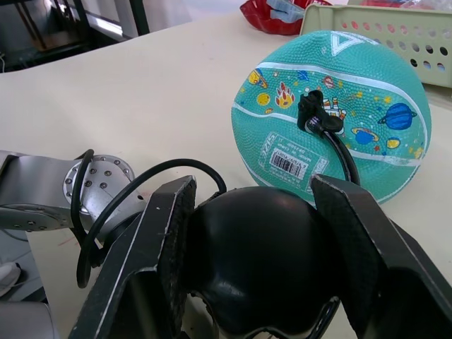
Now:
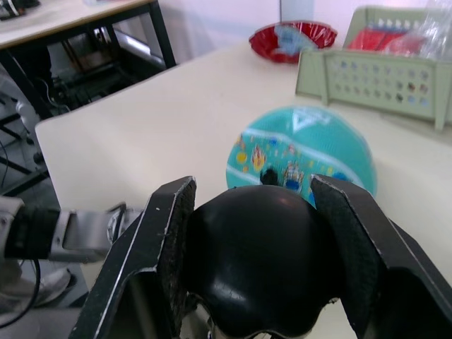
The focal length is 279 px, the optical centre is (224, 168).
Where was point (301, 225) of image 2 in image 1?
on the gripper
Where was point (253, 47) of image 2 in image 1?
[245, 14]
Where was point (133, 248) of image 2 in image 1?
on the gripper
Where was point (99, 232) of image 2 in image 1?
[51, 184]
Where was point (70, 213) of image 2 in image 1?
[10, 157]
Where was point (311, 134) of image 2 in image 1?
[356, 56]
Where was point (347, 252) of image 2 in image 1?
on the gripper
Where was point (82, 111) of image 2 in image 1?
[40, 69]
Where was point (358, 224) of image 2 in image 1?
on the gripper
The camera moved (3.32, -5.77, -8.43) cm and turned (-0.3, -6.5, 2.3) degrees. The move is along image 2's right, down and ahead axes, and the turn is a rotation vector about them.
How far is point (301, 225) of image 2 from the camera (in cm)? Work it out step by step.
Match in image 1: it moves with the camera, so can't triangulate
Estimated depth ~ 7.8 cm
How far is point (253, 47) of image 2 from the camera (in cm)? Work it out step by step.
Match in image 1: (245, 14)
Lens distortion: small
Without the rotation = (245, 14) rotated by (0.3, 6.5, -2.3) degrees = (271, 9)
Parallax in y = 9 - 47 = -38 px
Pixels from centre = 9 - 168 = -159 px
Depth = (focal length * move down - pixels from centre * move ahead) / parallax = (279 * (-5.77) - (-159) * (-8.43)) / (-38) = (-1609.83 - 1340.37) / (-38) = -2950.2 / (-38) = 77.6 cm
